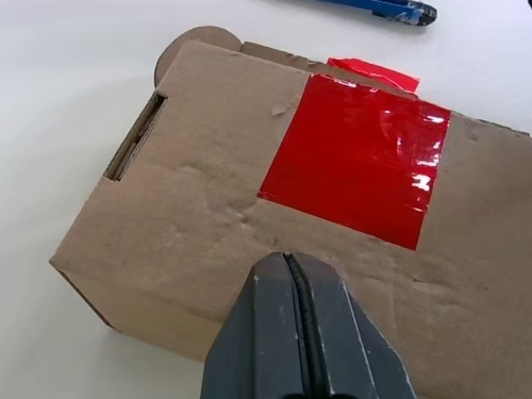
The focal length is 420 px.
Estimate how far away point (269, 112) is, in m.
0.121
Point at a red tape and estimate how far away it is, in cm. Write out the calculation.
Position in the image: (354, 164)
Edge pixels: (286, 132), (433, 180)
Size in pixels = √((433 - 286)² + (180 - 132)²) = 155 px
Real size ≈ 4.2 cm
Depth = focal length · real size / size in pixels = 420 · 4.2 / 155 = 11.4 cm
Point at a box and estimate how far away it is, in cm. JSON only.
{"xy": [486, 304], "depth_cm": 9.9}
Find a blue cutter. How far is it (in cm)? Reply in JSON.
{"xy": [399, 10], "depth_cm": 24.8}
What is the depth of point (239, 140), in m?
0.116
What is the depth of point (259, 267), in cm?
8.6
